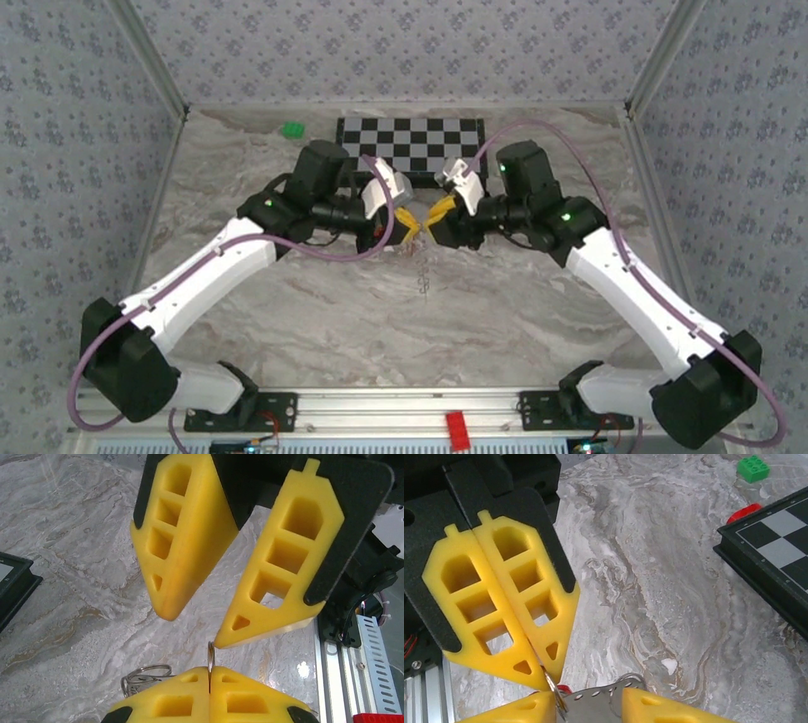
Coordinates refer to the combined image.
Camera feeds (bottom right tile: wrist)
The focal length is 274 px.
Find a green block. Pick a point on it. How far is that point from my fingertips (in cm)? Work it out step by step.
Where the fingertips would meet: pixel (588, 702), depth ≈ 9.3 cm
Green block: pixel (752, 467), depth ≈ 48.2 cm
Forward = object depth − fingertip depth = 48.2 − 9.3 = 38.9 cm
Right of the fingertips ≈ 29.7 cm
Down from the fingertips ≈ -27.2 cm
Total distance = √(forward² + right² + down²) = √(38.9² + 29.7² + (-27.2)²) = 56.0 cm
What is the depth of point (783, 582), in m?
0.331
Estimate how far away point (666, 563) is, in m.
0.435
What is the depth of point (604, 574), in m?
0.450
